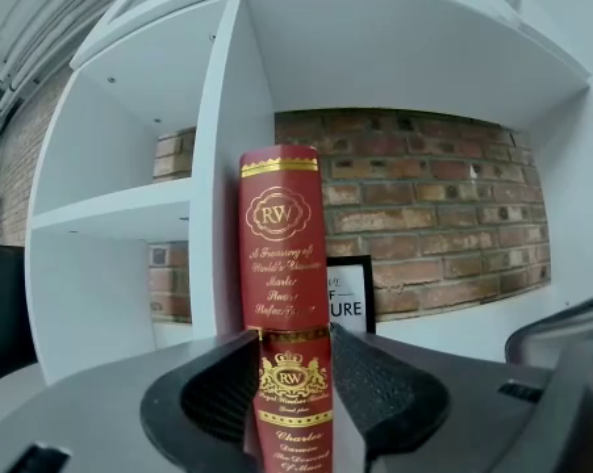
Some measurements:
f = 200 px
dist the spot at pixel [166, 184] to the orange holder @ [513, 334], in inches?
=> I can't answer that: there isn't an orange holder in the photo.
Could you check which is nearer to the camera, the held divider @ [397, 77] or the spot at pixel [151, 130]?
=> I'd need a view that shows the held divider, and this one doesn't.
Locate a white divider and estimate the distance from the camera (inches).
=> [216, 155], 4.3 inches
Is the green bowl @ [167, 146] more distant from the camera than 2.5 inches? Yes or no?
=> I can't answer that: there isn't a green bowl in the photo.
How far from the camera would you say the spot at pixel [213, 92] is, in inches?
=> About 4.4 inches.
